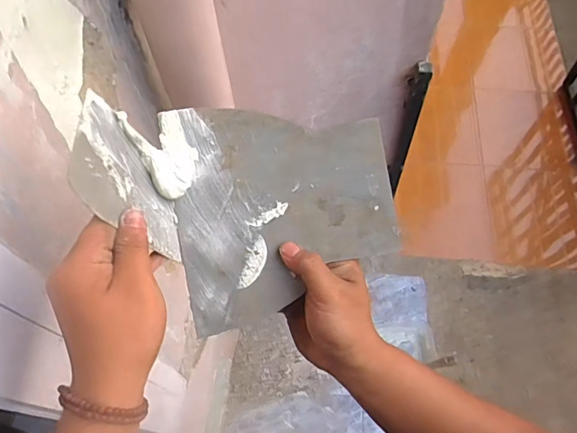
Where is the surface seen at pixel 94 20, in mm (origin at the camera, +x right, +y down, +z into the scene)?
(-212, -214, 492)

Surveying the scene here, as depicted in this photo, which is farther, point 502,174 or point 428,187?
point 502,174

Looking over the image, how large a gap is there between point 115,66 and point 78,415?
41.1cm

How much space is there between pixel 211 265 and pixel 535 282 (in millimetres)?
1384

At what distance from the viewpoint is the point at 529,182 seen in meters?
1.878

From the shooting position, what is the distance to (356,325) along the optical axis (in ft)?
1.196

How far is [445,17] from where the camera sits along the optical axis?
230.5cm

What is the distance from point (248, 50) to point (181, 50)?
20.9cm

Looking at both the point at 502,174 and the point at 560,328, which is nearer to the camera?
the point at 560,328

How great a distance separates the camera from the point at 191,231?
15.16 inches

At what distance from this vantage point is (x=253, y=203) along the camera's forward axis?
0.388m

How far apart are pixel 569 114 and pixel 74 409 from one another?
7.064 feet

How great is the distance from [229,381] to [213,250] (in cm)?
108.1

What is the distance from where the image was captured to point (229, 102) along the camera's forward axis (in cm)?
65.4

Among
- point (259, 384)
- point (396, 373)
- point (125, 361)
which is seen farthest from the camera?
point (259, 384)

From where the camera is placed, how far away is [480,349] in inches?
54.67

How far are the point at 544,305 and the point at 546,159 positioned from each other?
669mm

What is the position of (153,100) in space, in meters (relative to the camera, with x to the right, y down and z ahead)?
(-0.191, -0.164, 0.638)

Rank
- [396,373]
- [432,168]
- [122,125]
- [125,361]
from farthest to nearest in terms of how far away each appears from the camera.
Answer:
[432,168], [396,373], [122,125], [125,361]

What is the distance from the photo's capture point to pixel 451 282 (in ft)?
4.792

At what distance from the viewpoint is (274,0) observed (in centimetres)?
68.4

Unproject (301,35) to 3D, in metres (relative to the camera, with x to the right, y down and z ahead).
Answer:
(0.021, -0.303, 0.754)

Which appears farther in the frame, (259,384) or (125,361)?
(259,384)
